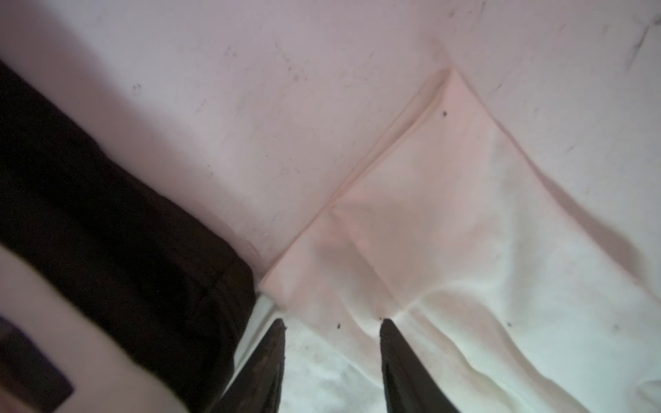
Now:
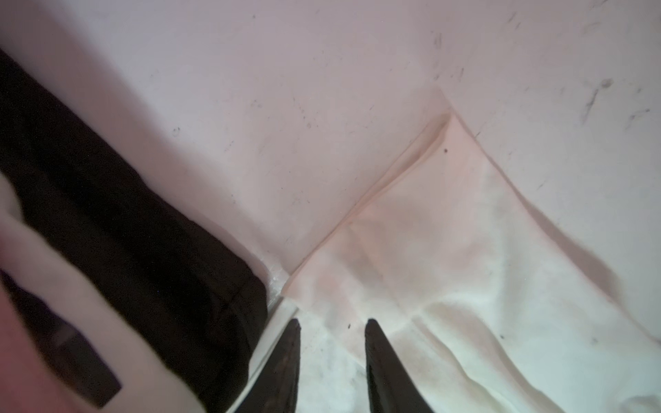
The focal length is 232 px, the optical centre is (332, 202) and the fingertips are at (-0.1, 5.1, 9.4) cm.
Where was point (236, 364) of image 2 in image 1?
[220, 356]
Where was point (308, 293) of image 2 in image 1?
[288, 287]
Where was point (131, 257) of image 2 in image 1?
[93, 239]
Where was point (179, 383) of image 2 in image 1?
[152, 380]
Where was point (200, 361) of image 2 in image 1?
[178, 354]
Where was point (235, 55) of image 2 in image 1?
out of view
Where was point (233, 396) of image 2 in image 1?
[215, 393]
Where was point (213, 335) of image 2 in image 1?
[192, 325]
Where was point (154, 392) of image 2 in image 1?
[116, 393]
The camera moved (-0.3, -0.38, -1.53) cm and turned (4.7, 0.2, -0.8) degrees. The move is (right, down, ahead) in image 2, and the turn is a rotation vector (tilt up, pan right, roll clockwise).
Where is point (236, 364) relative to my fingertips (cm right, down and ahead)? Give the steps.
Same point in image 1: (220, 356)
Lens distortion: small
Corrected for the turn = (220, 356) rotated by (-4.7, -0.2, 0.8) degrees = (210, 384)
Disparity in x = 210 - 236 = -26 px
Pixels from centre = 210 - 332 = -122 px
Depth = (focal length * move right - pixels from centre * move ahead) / disparity = (232 * (-0.3) - (-122) * (-1.53)) / (-26) = (-69.6 - 186.66) / (-26) = -256.26 / (-26) = 9.9 cm
Right of the camera ~ -4.1 cm
Down from the camera ~ 6.5 cm
From the fingertips = (right, down, depth) - fingertips = (-4.1, 6.5, 9.9) - (-0.1, 5.1, 9.4) = (-4.0, 1.4, 0.5) cm
Between the fingers? maybe
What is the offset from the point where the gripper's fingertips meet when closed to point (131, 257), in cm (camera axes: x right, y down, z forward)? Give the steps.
Same point in image 1: (93, 239)
Lens distortion: small
Corrected for the turn = (93, 239) rotated by (-4.7, -0.2, 0.8) degrees = (87, 256)
Disparity in x = 87 - 131 = -44 px
Pixels from centre = 87 - 332 = -245 px
Depth = (focal length * move right - pixels from centre * move ahead) / disparity = (232 * (-0.3) - (-245) * (-1.53)) / (-44) = (-69.6 - 374.85) / (-44) = -444.45 / (-44) = 10.1 cm
Right of the camera = (x - centre x) * depth / focal length = (131 - 332) * 10.1 / 232 = -8.8 cm
Down from the camera = (y - centre y) * depth / focal length = (257 - 202) * 10.1 / 232 = 2.4 cm
From the fingertips = (right, down, depth) - fingertips = (-8.8, 2.4, 10.1) - (-0.1, 5.1, 9.4) = (-8.7, -2.7, 0.7) cm
Between the fingers? no
